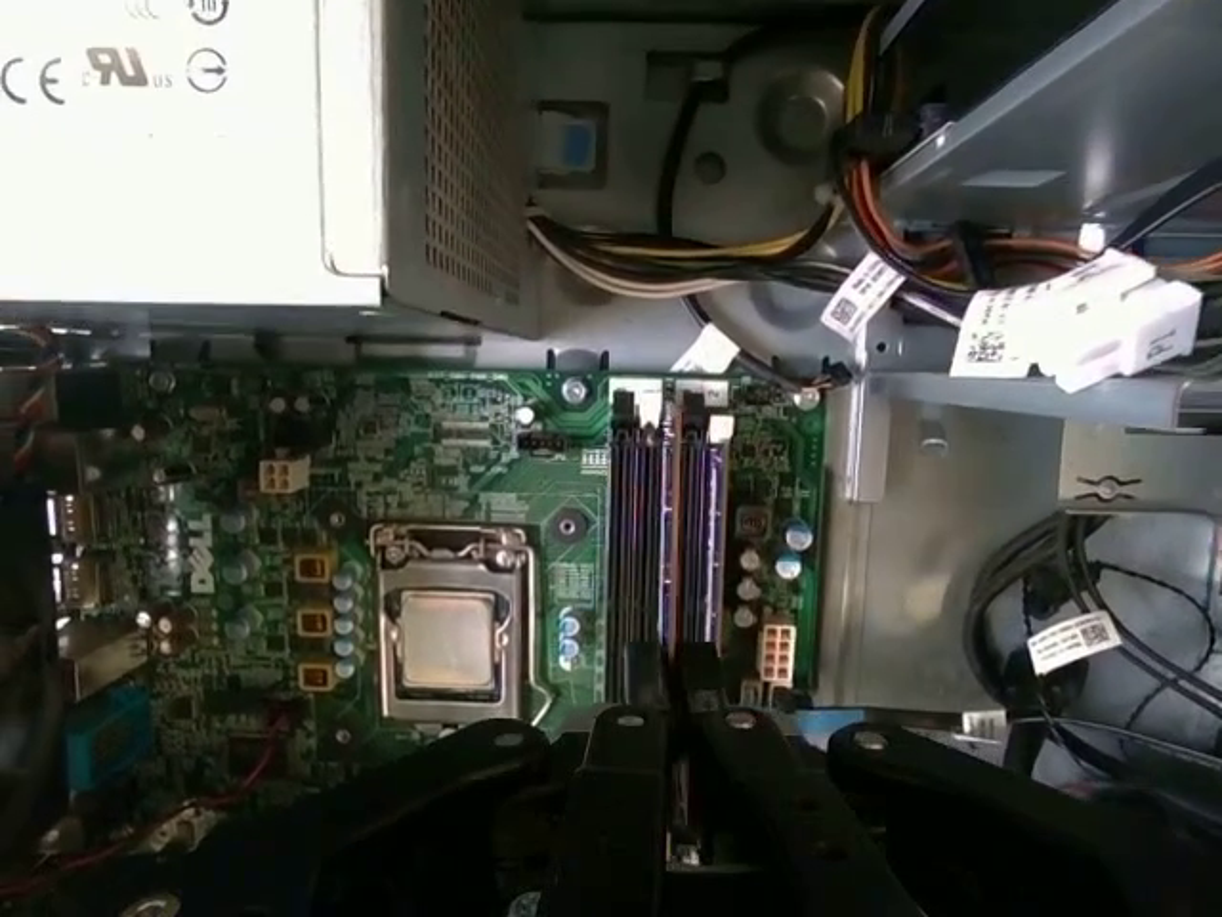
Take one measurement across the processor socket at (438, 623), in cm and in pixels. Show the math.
Physical size ≈ 4.9 cm
Opposite edges: (380, 623), (531, 623)
Size in the image = 531 - 380 = 151 px
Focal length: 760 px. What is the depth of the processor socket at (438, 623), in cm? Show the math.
Distance from the camera = focal length · physical size / size in the image = 760 · 4.9 / 151 = 24.7 cm
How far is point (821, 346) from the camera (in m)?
0.243
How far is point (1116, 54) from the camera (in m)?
0.103
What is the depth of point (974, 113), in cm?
13.9
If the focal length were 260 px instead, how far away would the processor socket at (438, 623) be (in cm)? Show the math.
Distance from the camera = focal length · physical size / size in the image = 260 · 4.9 / 151 = 8.4 cm
